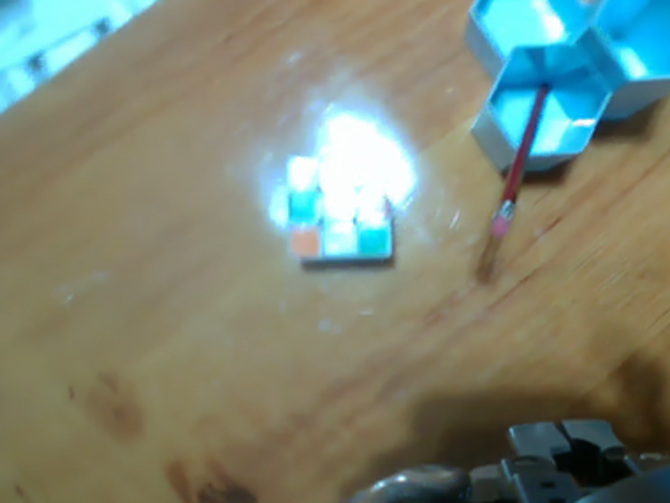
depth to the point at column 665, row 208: 47.1 centimeters.
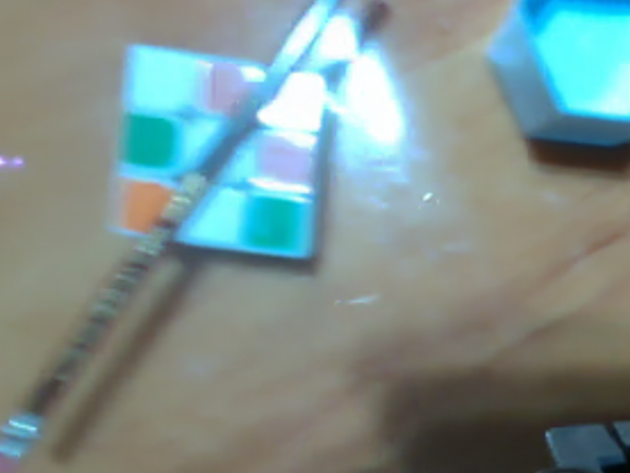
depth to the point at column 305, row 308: 35.7 centimeters.
